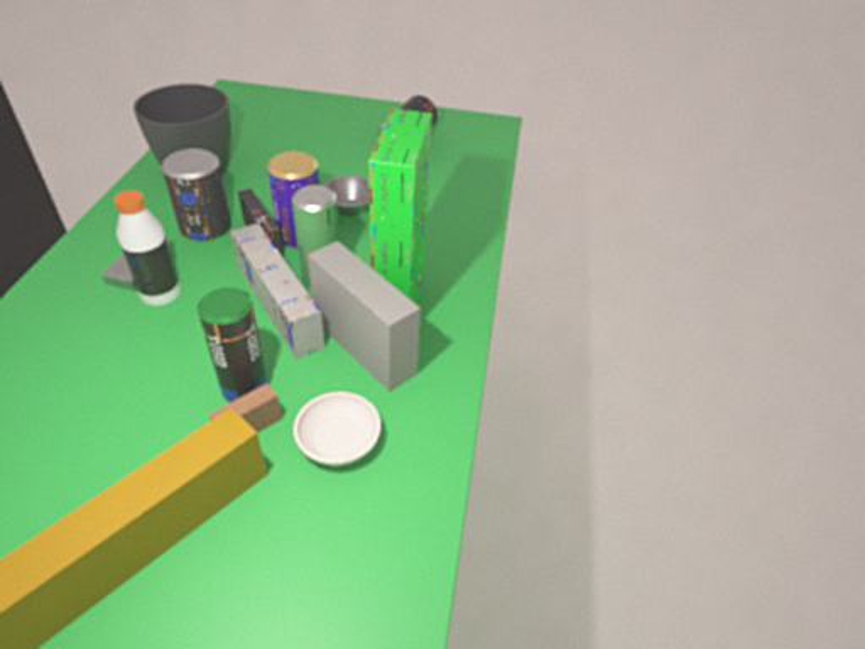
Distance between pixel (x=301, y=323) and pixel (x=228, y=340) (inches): 4.3
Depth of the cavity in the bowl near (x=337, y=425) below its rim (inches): 0.8
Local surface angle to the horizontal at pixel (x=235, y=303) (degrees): 2
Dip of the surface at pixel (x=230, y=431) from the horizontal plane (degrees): 0
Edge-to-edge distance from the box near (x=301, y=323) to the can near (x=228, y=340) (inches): 1.6
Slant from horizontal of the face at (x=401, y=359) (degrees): 90
